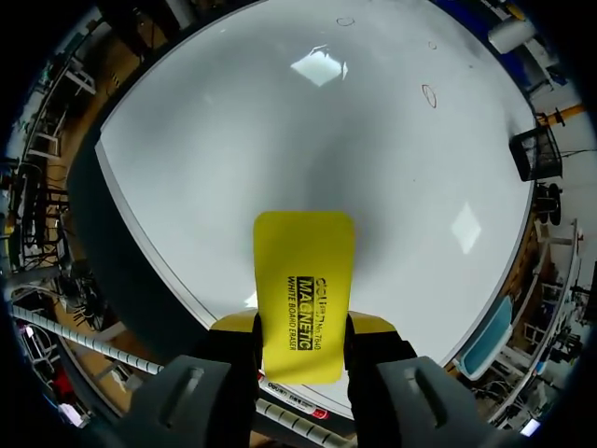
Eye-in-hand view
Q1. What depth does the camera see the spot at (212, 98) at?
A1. About 6.0 in.

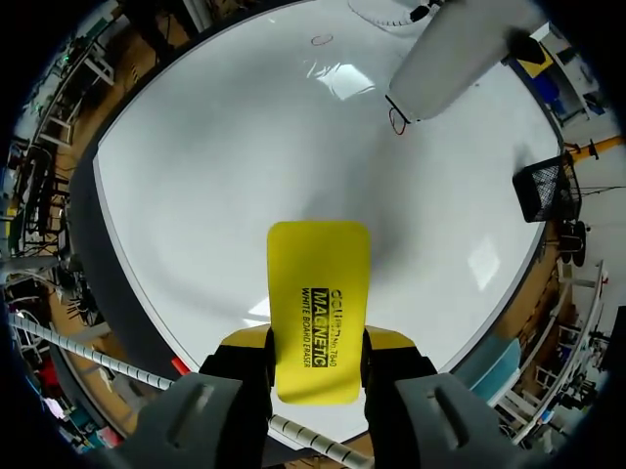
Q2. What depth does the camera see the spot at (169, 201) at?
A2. About 6.7 in.

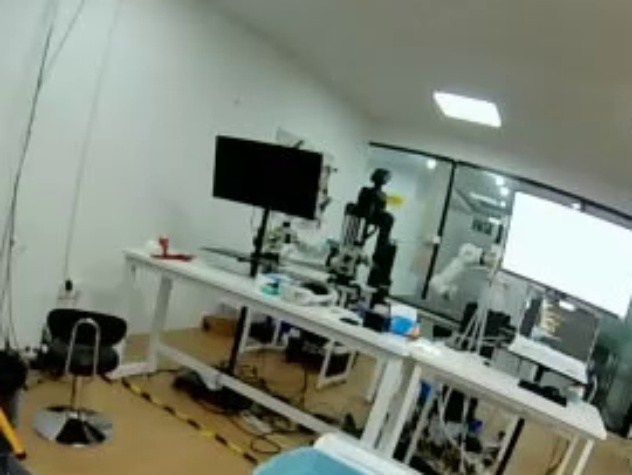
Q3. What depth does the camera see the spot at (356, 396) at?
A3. About 139.0 in.

